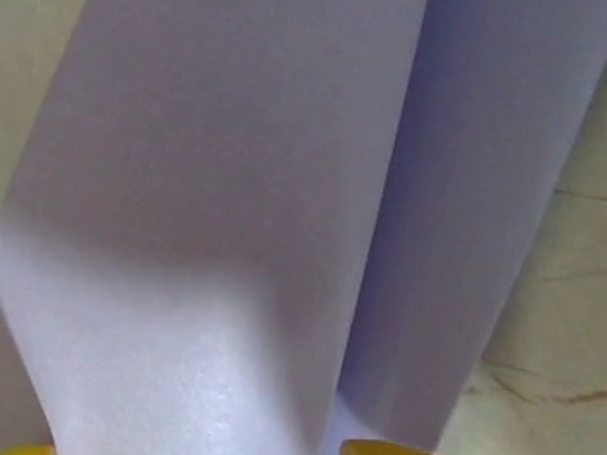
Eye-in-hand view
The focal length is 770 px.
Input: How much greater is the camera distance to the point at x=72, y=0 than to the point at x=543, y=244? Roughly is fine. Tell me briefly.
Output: The point at x=72, y=0 sits 0.05 m further back.
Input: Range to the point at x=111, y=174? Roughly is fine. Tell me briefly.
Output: Somewhere near 0.08 m.
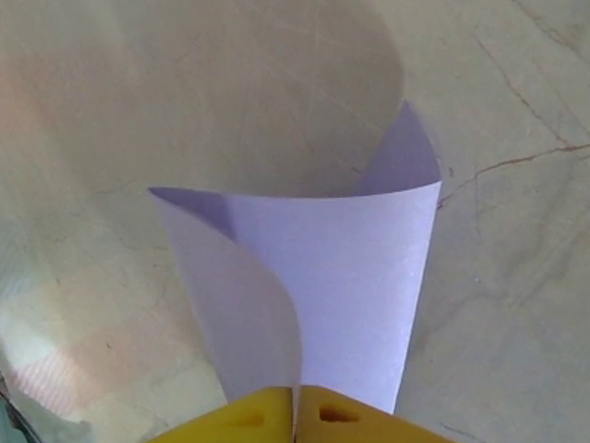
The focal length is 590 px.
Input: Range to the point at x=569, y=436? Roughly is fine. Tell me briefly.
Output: Somewhere near 0.11 m.
